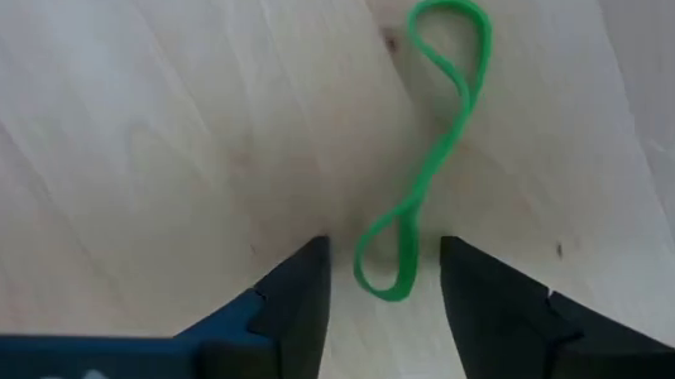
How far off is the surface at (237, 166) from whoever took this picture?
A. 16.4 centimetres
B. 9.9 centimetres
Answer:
B
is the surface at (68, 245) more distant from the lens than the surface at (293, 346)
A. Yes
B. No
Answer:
A
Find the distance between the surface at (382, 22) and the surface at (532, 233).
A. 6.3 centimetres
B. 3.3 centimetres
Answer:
A
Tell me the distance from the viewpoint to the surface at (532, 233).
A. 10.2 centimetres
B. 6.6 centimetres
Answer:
A
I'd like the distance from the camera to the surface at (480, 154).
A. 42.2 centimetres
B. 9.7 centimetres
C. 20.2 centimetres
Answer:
B
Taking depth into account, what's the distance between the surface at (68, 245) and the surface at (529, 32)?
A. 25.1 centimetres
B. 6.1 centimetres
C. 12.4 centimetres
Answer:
C
